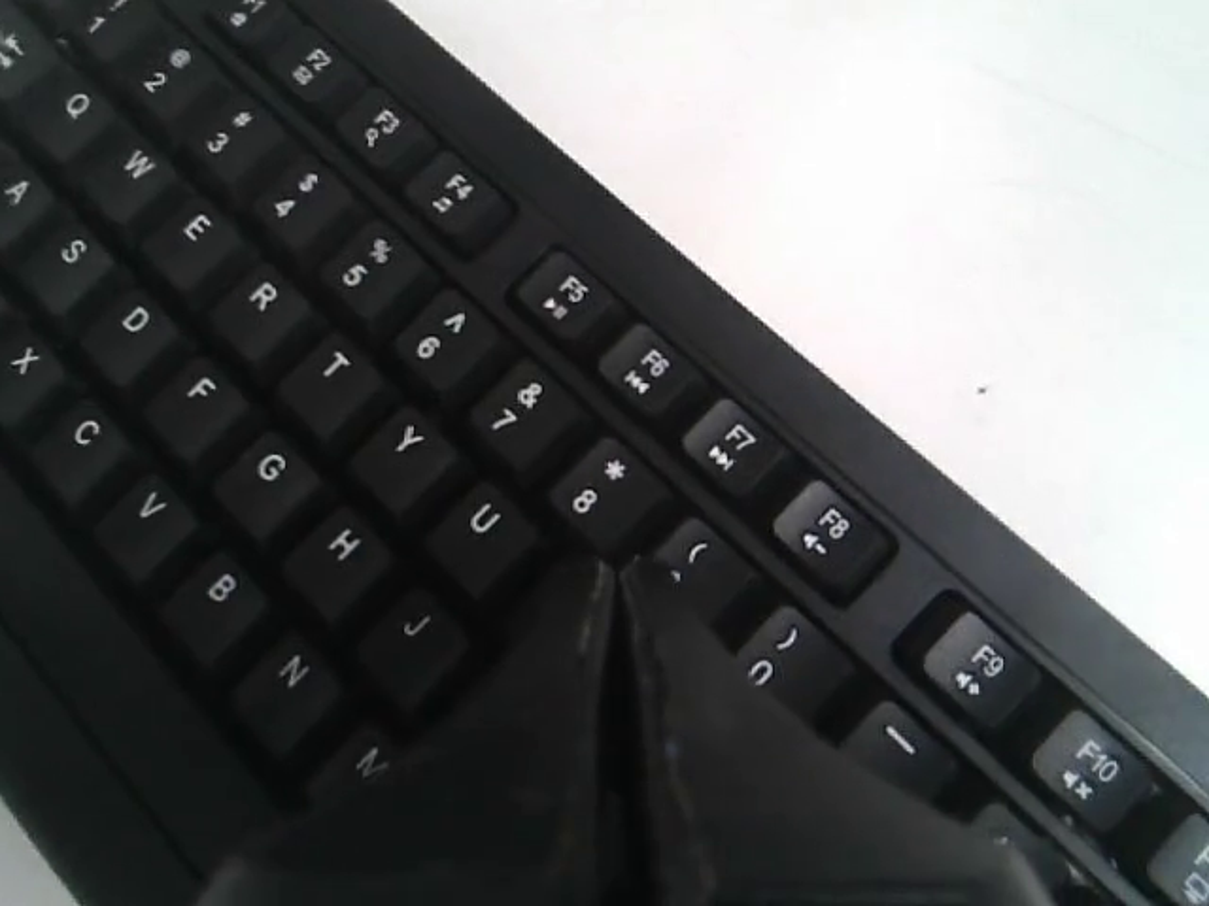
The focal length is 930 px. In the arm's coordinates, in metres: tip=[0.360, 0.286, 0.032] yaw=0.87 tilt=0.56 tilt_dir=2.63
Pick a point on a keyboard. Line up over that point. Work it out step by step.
Keyboard: at (265, 378)
Spot straight below the gripper: (628, 662)
Offset right in the picture ≈ -0.063 m
Offset up in the picture ≈ 0.047 m
Picture right, in the arm's axes = (cos(yaw), sin(yaw)) = (cos(0.87), sin(0.87)) = (0.645, 0.764)
Picture up, in the arm's axes = (-sin(yaw), cos(yaw)) = (-0.764, 0.645)
Move = offset right · picture right + offset up · picture up = -0.063 · (0.645, 0.764) + 0.047 · (-0.764, 0.645) = (-0.077, -0.018) m
Target = tip + move = (0.360, 0.286) + (-0.077, -0.018) = (0.283, 0.268) m
Length of the move = √((-0.077)² + (-0.018)²) = 0.079 m
Lined up already (within 0.02 m)? 0.079 ≥ 0.02, so no
